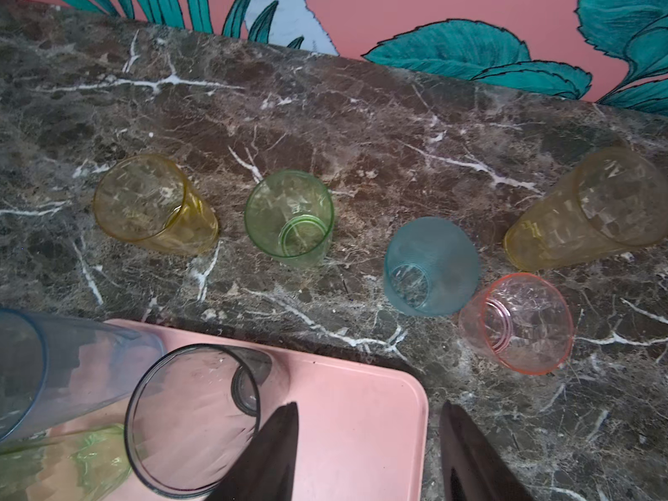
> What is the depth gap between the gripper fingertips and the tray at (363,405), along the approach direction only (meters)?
0.149 m
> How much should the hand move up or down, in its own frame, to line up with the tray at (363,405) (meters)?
0.187 m down
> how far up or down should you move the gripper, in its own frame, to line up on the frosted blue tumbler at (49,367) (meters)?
0.052 m down
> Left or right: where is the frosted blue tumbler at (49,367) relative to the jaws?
Left
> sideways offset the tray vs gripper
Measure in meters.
0.001 m left
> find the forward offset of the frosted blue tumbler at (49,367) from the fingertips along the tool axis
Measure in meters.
0.074 m
